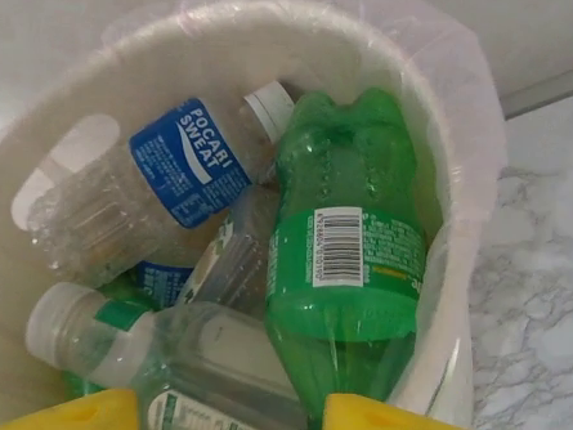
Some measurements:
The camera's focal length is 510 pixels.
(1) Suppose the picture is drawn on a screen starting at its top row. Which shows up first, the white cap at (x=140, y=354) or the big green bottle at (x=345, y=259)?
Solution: the big green bottle
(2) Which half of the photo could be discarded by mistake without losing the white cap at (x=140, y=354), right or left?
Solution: right
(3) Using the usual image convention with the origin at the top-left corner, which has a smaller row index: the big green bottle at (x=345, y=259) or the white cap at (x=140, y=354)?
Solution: the big green bottle
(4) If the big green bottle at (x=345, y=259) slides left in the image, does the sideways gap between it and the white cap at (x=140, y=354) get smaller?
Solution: yes
